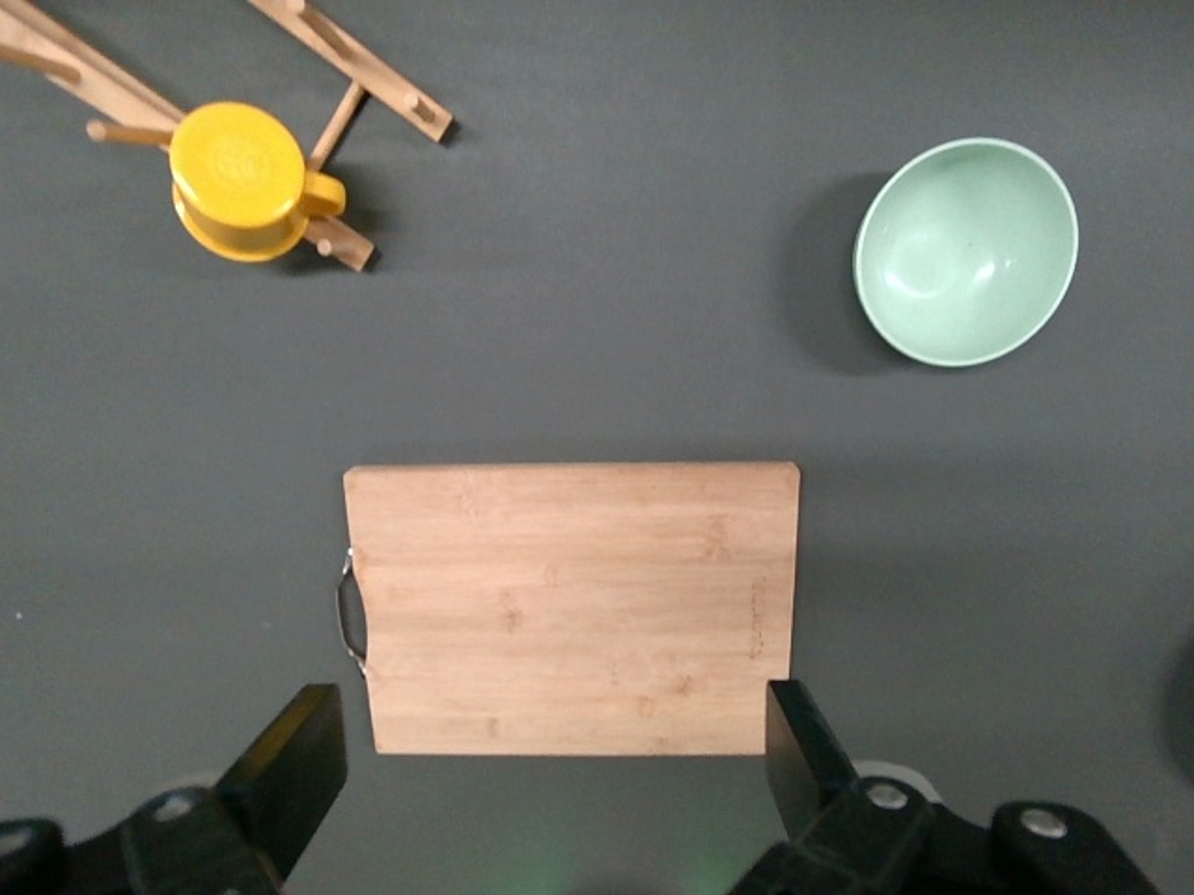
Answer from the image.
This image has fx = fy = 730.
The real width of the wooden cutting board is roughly 13 inches.
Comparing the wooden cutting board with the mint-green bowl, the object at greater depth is the wooden cutting board.
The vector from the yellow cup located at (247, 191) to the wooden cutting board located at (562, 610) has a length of 14 inches.
